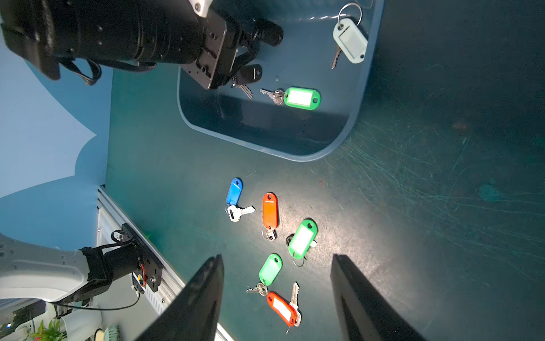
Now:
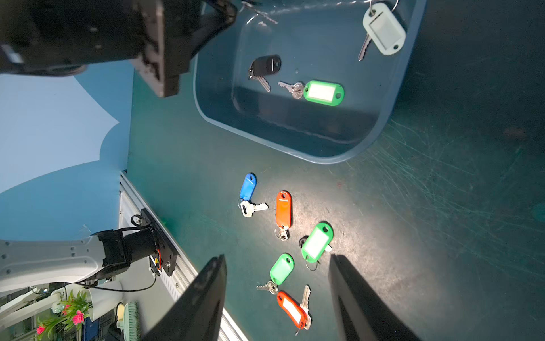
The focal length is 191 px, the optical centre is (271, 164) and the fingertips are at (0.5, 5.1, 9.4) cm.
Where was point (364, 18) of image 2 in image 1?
[333, 31]
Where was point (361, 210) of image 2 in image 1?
[341, 204]
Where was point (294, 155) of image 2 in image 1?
[277, 155]
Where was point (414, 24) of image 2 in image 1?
[372, 37]
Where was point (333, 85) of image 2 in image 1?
[310, 91]
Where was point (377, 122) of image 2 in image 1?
[347, 121]
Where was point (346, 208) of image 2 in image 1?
[327, 203]
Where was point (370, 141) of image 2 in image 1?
[342, 138]
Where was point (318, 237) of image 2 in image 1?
[303, 234]
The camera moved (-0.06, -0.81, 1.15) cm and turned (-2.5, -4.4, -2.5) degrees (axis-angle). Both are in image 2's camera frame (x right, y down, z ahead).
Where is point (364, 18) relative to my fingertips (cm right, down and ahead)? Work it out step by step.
Match in image 1: (333, 31)
Lens distortion: small
Corrected for the turn = (333, 31) rotated by (2.5, 4.4, 2.5) degrees = (358, 17)
Shift in x = 358 - 364 = -6 px, too small to triangulate
Estimated depth ≈ 18.7 cm
Right of the camera ≈ 9.1 cm
Down from the camera ≈ -13.3 cm
Offset = (right, down, depth) - fingertips = (9.1, -13.3, 18.7) - (0.5, 5.1, 9.4) = (8.6, -18.4, 9.3) cm
If I closed now, would that point be between the fingertips? no
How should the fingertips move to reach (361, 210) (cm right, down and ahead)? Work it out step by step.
Match in image 1: (341, 204)
Lens distortion: small
Corrected for the turn = (341, 204) rotated by (2.5, 4.4, 2.5) degrees = (356, 200)
Shift in y = 200 - 210 = -10 px
Pixels from centre = 200 - 164 = 36 px
Depth = (focal length · move down - pixels from centre · move ahead) / shift = (191 · (-0.81) - 36 · 1.15) / (-10) = (-154.71 - 41.4) / (-10) = -196.11 / (-10) = 19.6 cm
Right of the camera ≈ 9.2 cm
Down from the camera ≈ 4.4 cm
Offset = (right, down, depth) - fingertips = (9.2, 4.4, 19.6) - (0.5, 5.1, 9.4) = (8.7, -0.7, 10.2) cm
If I closed now, would that point be between the fingertips? no
